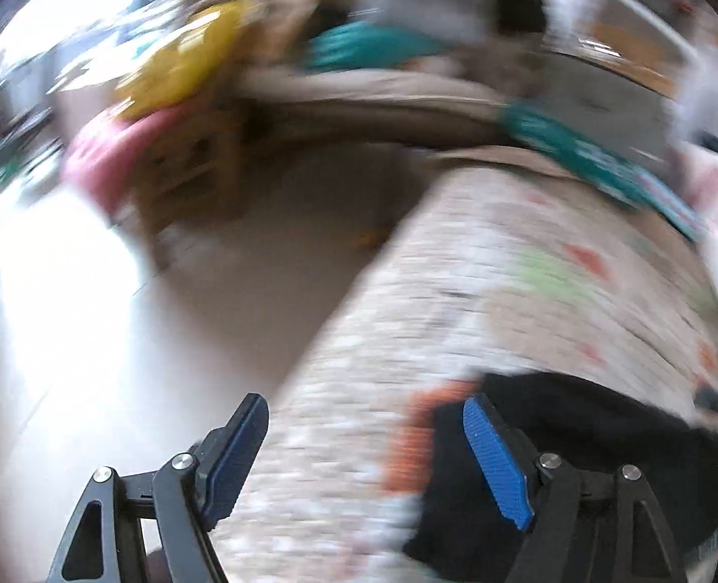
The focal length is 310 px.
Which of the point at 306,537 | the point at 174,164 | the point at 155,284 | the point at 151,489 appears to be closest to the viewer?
the point at 151,489

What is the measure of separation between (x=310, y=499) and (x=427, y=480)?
7.0cm

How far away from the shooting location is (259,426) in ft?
0.313

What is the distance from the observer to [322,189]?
937 millimetres

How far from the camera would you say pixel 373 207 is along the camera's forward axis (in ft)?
3.009

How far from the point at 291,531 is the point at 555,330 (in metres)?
0.261

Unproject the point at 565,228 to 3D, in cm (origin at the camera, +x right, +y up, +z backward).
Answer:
(29.3, 9.6, -36.3)

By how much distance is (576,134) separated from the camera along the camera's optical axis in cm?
45.0

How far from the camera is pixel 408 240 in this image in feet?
1.123

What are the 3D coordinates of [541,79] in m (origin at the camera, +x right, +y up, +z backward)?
(0.472, 0.575, -0.563)

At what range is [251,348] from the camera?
0.551 metres

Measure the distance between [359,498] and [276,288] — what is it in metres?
0.553

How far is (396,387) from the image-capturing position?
198mm

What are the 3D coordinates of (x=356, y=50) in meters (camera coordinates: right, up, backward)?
(-0.007, 0.438, -0.432)

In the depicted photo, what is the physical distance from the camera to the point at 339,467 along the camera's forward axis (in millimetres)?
162

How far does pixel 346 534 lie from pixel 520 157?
1.846 ft

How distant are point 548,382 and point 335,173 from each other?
3.259 ft

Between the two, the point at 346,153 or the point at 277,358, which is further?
the point at 346,153

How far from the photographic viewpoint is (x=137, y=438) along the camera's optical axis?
1.274 ft

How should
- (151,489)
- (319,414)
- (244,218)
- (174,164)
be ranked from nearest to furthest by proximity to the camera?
1. (151,489)
2. (319,414)
3. (174,164)
4. (244,218)

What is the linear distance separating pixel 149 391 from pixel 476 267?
0.564 metres

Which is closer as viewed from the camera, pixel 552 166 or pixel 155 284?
pixel 552 166

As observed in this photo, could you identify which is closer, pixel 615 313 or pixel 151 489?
pixel 151 489
